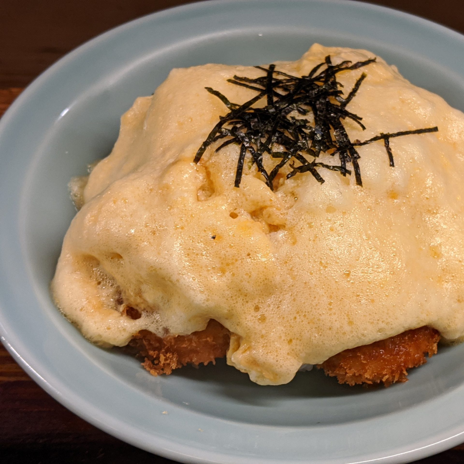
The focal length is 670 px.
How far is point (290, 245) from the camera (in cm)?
23.3
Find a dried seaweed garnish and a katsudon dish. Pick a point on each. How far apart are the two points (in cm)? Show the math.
Dried seaweed garnish: pixel (294, 124), depth ≈ 24.7 cm
Katsudon dish: pixel (289, 222), depth ≈ 23.6 cm
Difference across the image ≈ 3.6 cm
Depth difference = 24.7 − 23.6 = 1.1 cm
Straight-line distance = √(difference across the image² + depth difference²) = √(3.6² + 1.1²) = 3.8 cm
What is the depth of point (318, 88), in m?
0.260
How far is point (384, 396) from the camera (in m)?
0.245
